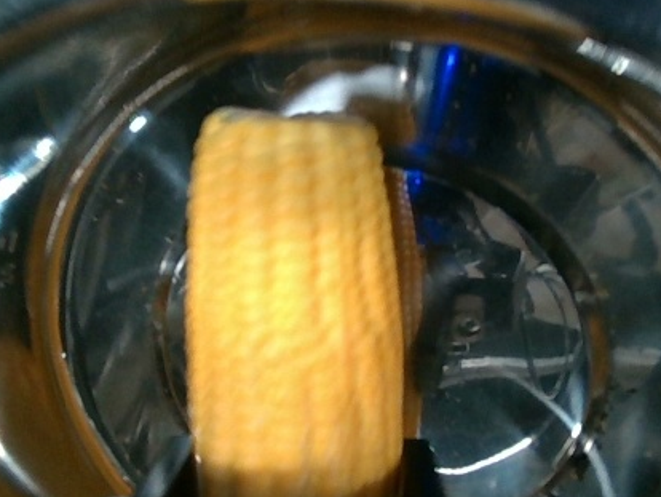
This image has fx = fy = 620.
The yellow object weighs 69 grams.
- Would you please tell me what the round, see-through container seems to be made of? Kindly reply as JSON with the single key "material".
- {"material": "glass or clear plastic"}
- Depth to the spot at pixel (294, 294), please. Write numbers in words.
- One hundred thirty-five millimetres.
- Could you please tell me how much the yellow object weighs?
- 69 grams
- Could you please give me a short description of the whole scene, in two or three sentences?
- A yellow-orange, ribbed object stands out in the middle of the view, with a round, shiny, transparent container around and behind it. The container has amber-brown tints and bright reflections, and there is a patch of vivid blue near the top. The picture is somewhat blurry, and dark tips that are probably the gripper's can be seen at the bottom edge.
- In three-dimensional space, how far apart are the point at (481, 248) and the spot at pixel (294, 294)? Write numbers in words.
- One hundred millimetres.
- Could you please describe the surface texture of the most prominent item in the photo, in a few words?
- Bumpy, with lengthwise ribs
